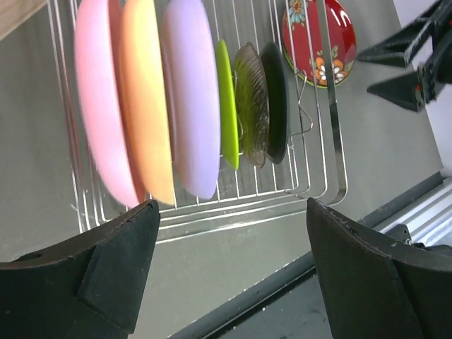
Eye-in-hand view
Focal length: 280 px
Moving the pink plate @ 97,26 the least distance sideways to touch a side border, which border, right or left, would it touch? left
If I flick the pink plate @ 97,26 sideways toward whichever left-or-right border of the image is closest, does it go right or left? left
